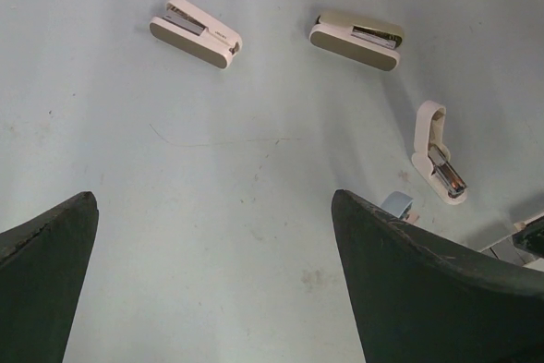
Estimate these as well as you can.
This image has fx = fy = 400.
(1) Which direction and how far sideways to align the fingertips with the stubby white stapler at 187,27?
Solution: left: 3.5cm
(2) Project the fingertip-to-stubby white stapler at 187,27 vector onto the approach axis: how long is it?
Solution: 31.5cm
